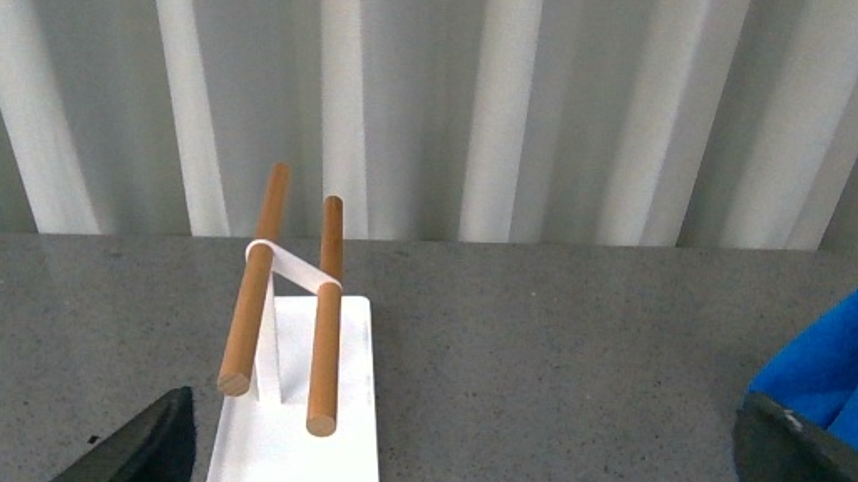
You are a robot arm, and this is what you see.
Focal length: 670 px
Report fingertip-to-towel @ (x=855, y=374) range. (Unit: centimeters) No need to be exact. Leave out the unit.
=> 40
